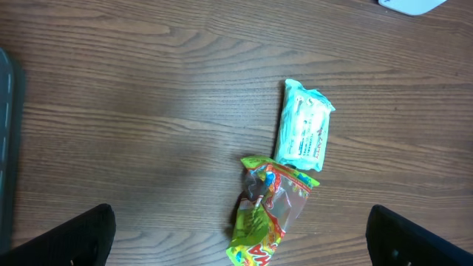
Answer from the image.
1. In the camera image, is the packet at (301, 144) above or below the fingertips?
The packet at (301, 144) appears above the fingertips in the camera image.
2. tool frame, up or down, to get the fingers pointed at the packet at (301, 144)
It's down in the gripper's frame.
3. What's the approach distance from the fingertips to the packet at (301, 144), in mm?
228 mm.
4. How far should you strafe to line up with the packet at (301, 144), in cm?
Something like 9.0 cm right.
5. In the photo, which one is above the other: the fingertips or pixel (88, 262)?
In the photo, the fingertips are above pixel (88, 262).
